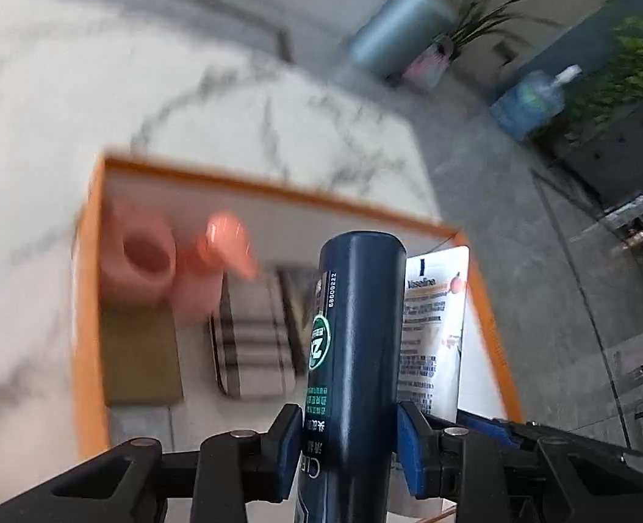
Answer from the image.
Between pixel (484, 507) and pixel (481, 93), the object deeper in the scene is pixel (481, 93).
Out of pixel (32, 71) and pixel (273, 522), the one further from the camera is pixel (32, 71).
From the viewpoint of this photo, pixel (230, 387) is 288 millimetres away.
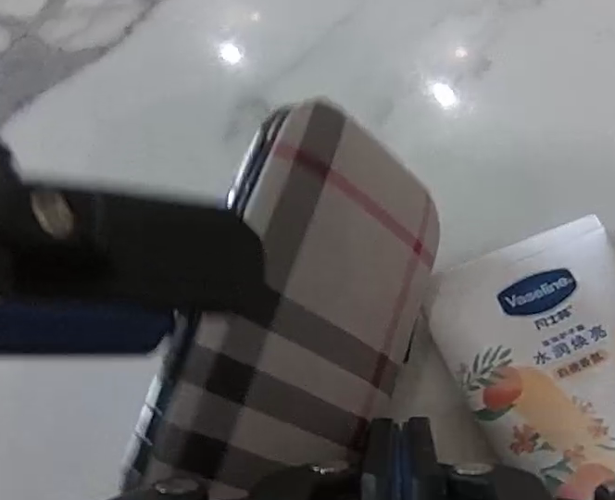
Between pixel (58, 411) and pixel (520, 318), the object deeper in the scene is pixel (58, 411).
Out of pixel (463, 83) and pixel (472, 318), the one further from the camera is pixel (463, 83).
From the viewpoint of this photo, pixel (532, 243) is 186 millimetres away.
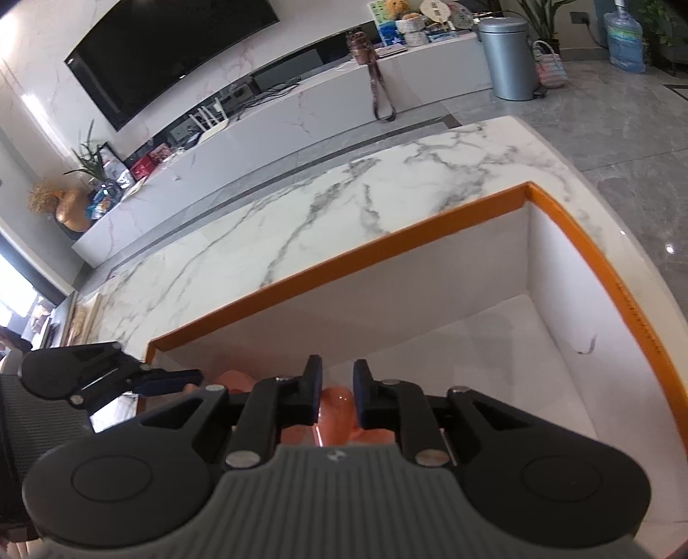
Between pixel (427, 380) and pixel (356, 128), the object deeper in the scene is pixel (356, 128).
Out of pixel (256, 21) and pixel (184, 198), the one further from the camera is pixel (184, 198).
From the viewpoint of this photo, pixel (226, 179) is 1699 millimetres away.
